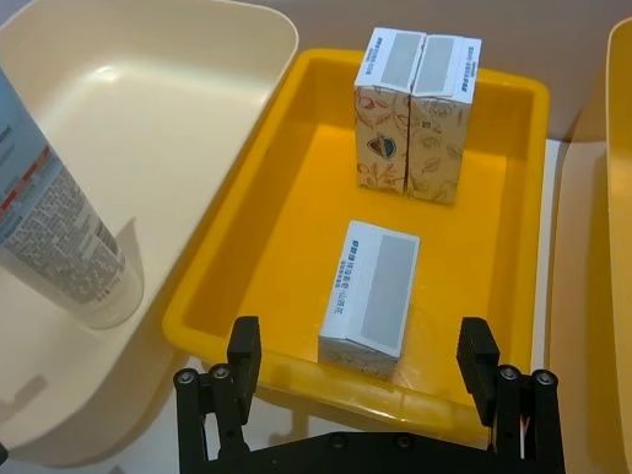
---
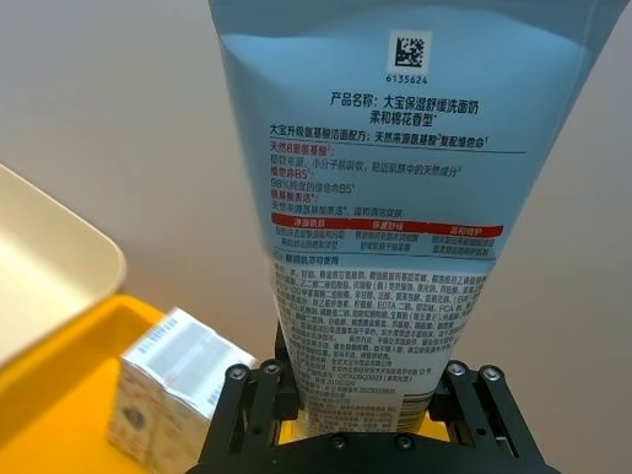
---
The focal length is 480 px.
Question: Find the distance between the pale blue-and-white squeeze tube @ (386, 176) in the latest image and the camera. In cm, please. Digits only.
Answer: 10.0

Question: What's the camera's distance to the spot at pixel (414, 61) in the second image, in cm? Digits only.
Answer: 8.7

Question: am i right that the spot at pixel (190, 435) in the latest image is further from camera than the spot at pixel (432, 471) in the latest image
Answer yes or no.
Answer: yes

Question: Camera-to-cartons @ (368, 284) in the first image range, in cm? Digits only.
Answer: 21.2

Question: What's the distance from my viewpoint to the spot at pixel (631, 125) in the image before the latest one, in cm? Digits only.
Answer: 34.1

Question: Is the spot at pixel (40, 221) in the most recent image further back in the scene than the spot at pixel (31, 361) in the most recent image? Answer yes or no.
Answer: yes

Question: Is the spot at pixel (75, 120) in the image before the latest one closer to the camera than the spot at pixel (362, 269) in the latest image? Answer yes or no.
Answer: no

